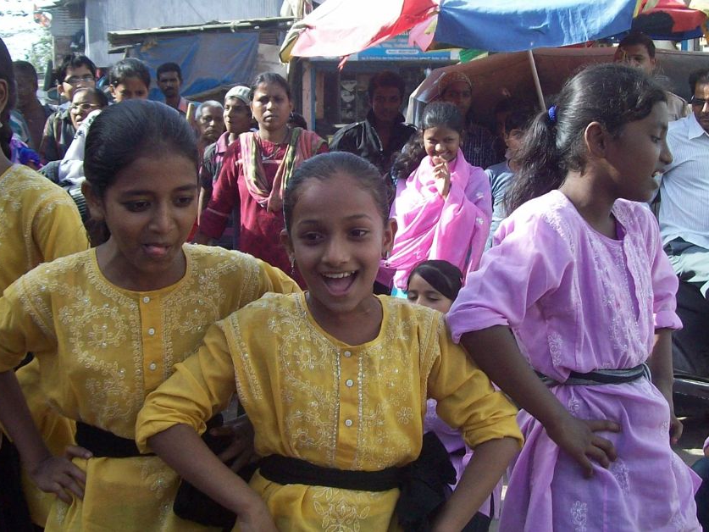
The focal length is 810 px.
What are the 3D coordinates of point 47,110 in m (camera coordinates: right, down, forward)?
(-3.01, -1.52, 7.85)

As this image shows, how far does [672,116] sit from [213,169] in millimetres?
3047

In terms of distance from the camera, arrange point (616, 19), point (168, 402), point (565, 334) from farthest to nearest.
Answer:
point (616, 19) > point (565, 334) > point (168, 402)

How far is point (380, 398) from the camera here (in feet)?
5.66

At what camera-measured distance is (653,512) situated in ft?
6.59

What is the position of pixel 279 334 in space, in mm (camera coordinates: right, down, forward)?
(-164, 148, 1747)

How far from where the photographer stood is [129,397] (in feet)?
5.94

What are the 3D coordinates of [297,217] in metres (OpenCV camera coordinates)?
(-0.13, -0.11, 1.78)

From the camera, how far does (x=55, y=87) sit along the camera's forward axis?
1138 centimetres

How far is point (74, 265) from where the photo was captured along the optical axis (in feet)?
6.16

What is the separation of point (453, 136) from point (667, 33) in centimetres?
329

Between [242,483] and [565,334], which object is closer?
[242,483]

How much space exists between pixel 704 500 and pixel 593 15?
278cm

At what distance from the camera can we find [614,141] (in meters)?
2.00

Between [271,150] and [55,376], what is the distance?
3132 millimetres

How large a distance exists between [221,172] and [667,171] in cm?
278

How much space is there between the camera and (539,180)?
7.33ft

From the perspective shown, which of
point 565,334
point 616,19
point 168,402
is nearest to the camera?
point 168,402

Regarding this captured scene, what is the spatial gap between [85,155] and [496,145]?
4.00 m

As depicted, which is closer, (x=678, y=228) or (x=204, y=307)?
(x=204, y=307)

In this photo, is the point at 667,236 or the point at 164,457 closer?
the point at 164,457

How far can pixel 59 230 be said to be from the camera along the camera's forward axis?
7.01 ft

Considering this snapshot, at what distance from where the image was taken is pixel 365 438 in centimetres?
171
